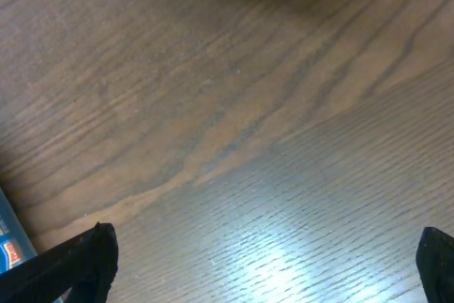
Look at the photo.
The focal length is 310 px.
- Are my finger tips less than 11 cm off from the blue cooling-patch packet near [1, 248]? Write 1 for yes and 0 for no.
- 0
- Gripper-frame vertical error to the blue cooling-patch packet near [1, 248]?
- down by 10.6 cm
